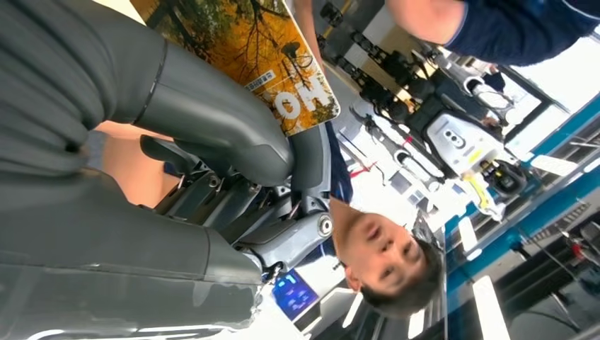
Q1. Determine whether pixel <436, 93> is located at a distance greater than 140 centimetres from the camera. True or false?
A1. true

